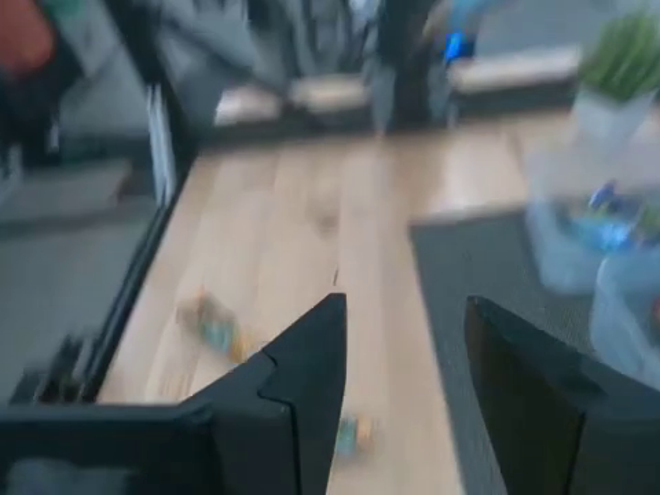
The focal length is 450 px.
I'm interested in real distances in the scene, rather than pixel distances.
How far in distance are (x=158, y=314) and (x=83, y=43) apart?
11.782 feet

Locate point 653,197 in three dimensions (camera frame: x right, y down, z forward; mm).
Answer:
(371, -57, 475)

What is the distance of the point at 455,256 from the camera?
479 millimetres

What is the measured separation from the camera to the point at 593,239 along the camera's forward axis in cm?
43.2

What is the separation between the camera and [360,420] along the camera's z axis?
37.2cm

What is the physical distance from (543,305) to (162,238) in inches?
18.27

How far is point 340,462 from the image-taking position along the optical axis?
353 millimetres

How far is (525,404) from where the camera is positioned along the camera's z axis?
0.074 metres

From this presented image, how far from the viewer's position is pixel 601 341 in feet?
1.216

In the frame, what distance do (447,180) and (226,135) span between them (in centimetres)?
36.0

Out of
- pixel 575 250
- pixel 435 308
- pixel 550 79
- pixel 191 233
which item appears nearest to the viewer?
pixel 575 250

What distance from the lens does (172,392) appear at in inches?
16.87

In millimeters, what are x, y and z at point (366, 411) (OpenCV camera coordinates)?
(32, 140, 377)

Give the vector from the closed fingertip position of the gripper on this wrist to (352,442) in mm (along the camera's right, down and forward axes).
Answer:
(-1, 140, 252)

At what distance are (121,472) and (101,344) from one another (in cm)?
50.4

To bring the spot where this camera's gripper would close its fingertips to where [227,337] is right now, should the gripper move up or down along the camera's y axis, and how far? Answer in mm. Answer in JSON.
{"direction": "down", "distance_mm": 68}

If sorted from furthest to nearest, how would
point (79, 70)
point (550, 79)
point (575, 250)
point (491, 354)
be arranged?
point (79, 70), point (550, 79), point (575, 250), point (491, 354)

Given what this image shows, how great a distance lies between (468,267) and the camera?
465 millimetres

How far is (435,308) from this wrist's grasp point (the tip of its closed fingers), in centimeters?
34.3

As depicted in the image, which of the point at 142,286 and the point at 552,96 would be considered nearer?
the point at 142,286

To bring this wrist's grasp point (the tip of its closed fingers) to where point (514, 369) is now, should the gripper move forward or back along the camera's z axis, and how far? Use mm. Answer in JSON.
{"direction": "back", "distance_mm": 31}

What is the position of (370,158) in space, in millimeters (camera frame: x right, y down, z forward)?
(60, -127, 635)

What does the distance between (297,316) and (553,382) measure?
1.335 feet

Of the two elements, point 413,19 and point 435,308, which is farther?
point 413,19

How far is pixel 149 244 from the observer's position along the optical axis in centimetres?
59.0

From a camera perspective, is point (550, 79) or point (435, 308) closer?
point (435, 308)

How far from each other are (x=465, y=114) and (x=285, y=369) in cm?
66.8
